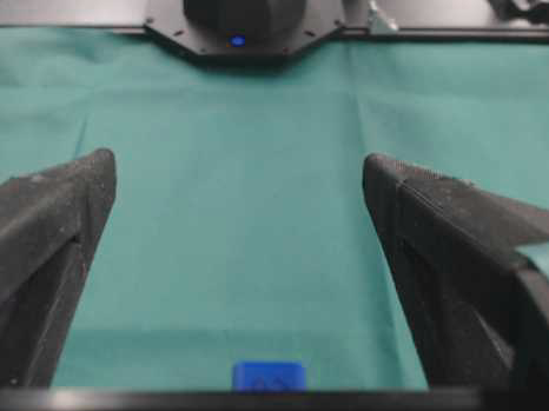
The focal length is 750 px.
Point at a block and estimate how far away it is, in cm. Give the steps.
Pixel: (269, 375)
Endpoints: (232, 376), (305, 376)
Apparent span = 305 − 232 = 73 px
Actual span ≈ 3.9 cm
Depth = focal length × actual span ÷ apparent span = 750 × 3.9 ÷ 73 = 40.1 cm
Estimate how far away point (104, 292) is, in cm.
50.6
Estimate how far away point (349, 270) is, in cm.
52.1
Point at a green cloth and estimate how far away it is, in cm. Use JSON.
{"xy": [245, 178], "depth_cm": 59.4}
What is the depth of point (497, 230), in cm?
10.9
